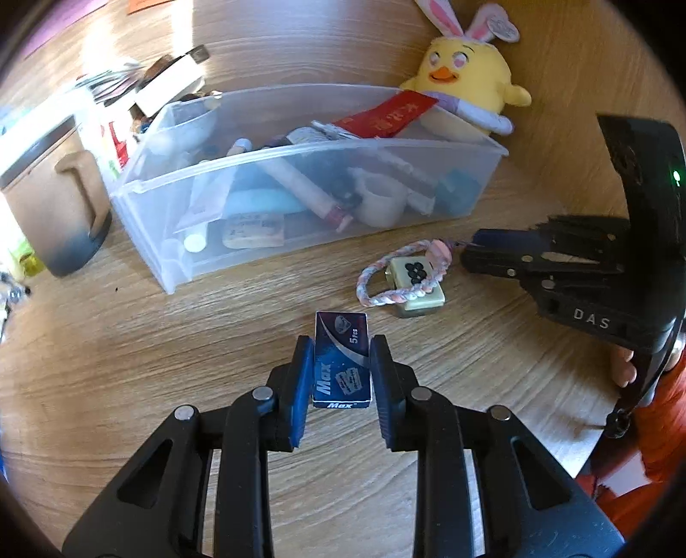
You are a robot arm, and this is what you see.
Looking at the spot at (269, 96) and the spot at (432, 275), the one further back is the spot at (269, 96).
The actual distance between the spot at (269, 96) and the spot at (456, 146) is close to 7.0 in.
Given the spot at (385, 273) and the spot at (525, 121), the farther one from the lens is the spot at (525, 121).
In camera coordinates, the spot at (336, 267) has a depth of 6.5 in.
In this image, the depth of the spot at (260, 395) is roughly 3.1 in.
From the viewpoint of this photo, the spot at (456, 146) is 5.6 in away.
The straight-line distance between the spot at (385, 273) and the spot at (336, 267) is 1.2 in.
